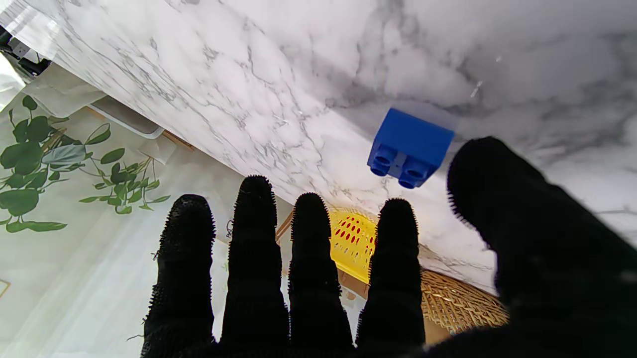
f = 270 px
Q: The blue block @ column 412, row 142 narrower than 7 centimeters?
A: yes
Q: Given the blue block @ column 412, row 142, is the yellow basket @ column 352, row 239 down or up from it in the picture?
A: down
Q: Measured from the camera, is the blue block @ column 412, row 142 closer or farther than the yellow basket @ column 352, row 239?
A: closer
